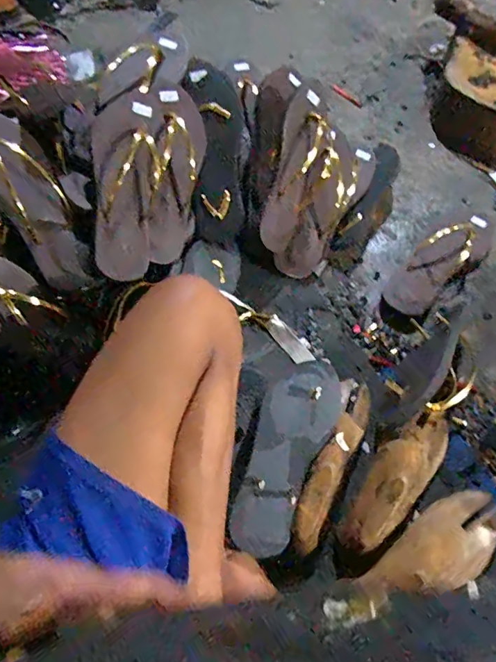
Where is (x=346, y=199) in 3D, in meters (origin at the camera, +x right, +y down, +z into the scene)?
(0.155, -0.208, 0.737)

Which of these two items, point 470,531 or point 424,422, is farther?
point 424,422

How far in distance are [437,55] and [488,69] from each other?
6.34 inches

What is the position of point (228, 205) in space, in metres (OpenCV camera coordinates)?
(-0.028, -0.181, 0.676)

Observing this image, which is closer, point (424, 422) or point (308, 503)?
point (308, 503)

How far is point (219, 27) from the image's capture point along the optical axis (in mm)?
1186

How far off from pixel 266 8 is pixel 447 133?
2.052ft

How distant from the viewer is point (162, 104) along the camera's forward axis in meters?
0.621

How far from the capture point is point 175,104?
2.050ft

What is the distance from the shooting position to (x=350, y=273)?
2.502 feet

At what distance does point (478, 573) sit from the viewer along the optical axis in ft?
1.803

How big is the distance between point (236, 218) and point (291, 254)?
107 mm

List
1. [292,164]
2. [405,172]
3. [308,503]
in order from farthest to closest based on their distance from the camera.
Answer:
[405,172]
[292,164]
[308,503]

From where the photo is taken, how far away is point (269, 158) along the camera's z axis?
67.7cm

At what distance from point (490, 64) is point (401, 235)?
0.441 meters

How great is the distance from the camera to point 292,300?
0.723 metres

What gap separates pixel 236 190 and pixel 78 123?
0.733ft

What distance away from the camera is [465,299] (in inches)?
28.24

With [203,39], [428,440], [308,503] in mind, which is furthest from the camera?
[203,39]

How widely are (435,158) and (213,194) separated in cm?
46.4

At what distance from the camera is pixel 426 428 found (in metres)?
0.603

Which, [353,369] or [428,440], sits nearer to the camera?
[428,440]

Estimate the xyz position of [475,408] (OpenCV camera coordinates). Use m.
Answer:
(0.314, 0.106, 0.650)
